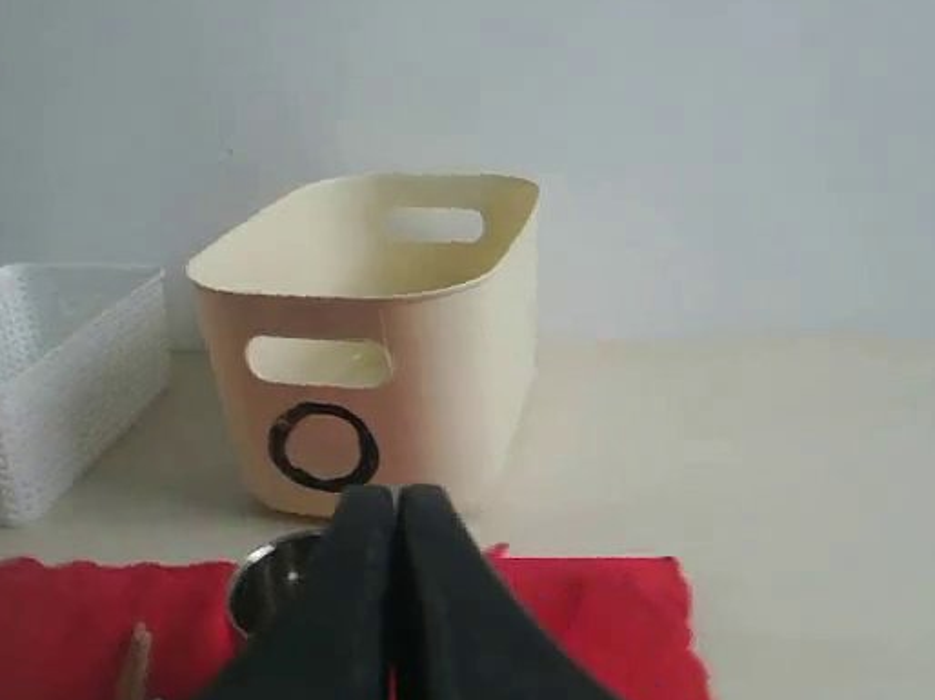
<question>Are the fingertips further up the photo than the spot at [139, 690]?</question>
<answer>Yes.</answer>
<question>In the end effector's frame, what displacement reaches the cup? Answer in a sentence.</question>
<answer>It needs 4.7 centimetres left, 15.5 centimetres down and 19.3 centimetres forward.</answer>
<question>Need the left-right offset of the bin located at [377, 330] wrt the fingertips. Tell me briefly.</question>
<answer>Best guess: 0.4 centimetres left.</answer>
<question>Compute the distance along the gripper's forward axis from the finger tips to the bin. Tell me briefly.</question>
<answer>The bin: 31.0 centimetres.</answer>
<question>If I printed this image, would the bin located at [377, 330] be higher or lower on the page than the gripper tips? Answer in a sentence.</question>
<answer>The bin located at [377, 330] is higher in the image.</answer>
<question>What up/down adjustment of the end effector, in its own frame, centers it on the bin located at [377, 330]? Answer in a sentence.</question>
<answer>The up/down offset of the bin located at [377, 330] from the tool axis, in the tool frame, is 9.5 centimetres down.</answer>
